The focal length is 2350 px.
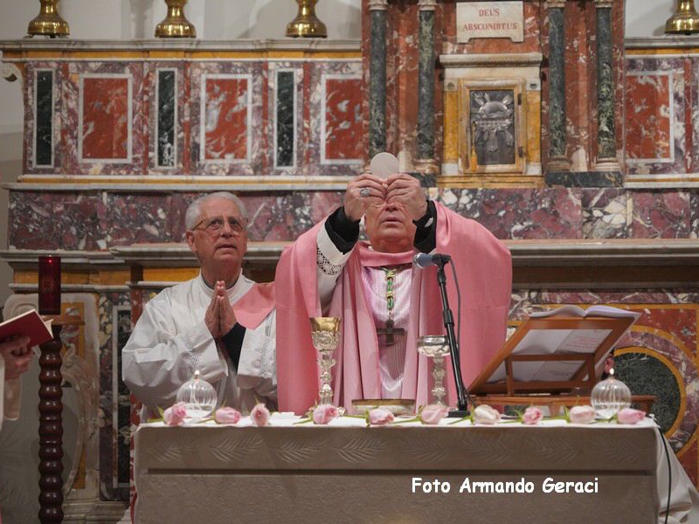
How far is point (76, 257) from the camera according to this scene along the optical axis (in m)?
14.9

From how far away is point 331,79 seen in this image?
16.2 m

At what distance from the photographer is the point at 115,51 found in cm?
1602

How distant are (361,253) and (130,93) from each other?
23.4 feet

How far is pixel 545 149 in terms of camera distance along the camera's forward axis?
15634 millimetres

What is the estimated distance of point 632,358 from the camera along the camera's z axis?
12792mm

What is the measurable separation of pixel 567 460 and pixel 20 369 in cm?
246

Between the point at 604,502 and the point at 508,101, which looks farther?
the point at 508,101

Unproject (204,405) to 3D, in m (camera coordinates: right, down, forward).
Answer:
(-0.40, 0.40, 6.50)

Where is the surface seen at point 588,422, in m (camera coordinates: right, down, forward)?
(0.61, 0.41, 5.97)

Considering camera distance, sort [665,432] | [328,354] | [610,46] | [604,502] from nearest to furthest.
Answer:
1. [604,502]
2. [328,354]
3. [665,432]
4. [610,46]

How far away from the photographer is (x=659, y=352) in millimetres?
12738

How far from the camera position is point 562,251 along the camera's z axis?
12.4 m

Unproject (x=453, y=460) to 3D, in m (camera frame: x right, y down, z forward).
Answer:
(0.26, 0.49, 5.80)

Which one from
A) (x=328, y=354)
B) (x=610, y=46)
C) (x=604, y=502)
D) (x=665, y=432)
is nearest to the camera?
(x=604, y=502)

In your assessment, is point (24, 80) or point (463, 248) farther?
point (24, 80)

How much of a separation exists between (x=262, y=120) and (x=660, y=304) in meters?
4.28

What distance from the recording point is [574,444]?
5801 mm

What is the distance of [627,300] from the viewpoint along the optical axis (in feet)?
41.7

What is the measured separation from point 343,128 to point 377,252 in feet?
23.0

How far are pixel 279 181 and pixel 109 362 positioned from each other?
2129mm

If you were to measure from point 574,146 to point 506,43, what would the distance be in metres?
0.84
